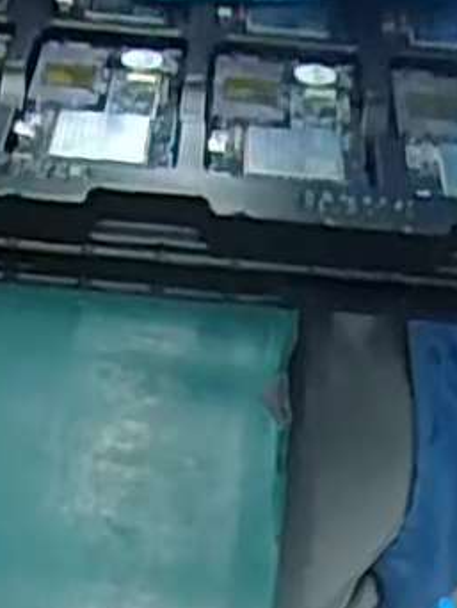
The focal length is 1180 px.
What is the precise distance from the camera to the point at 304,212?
1.537 feet

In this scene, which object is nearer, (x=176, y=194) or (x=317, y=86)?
(x=176, y=194)

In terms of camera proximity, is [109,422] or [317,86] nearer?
[109,422]

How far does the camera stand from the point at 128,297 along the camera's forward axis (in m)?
0.468

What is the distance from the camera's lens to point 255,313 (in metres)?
0.469

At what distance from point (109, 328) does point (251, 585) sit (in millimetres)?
134

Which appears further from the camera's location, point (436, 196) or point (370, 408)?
point (370, 408)

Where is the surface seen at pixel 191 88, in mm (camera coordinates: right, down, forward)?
(-18, -98, 552)

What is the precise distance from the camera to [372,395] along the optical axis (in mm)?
823

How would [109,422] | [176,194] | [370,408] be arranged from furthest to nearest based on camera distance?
[370,408] > [176,194] > [109,422]

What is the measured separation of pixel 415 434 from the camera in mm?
812

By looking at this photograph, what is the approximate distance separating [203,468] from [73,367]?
6.8 cm

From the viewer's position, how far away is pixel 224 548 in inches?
14.67

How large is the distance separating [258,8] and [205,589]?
1.179ft

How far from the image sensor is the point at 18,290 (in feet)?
1.535

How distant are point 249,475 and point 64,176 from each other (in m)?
0.150

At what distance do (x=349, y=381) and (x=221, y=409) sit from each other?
39.7 centimetres

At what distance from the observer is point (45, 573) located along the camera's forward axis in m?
0.354

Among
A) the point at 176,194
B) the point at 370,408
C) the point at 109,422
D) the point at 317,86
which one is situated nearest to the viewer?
the point at 109,422

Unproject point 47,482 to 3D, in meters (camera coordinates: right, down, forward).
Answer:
(-0.060, 0.059, 0.384)

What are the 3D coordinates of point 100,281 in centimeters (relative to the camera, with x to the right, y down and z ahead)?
(-5.1, -0.9, 47.1)

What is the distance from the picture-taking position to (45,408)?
0.414 meters

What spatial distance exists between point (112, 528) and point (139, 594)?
0.027 meters
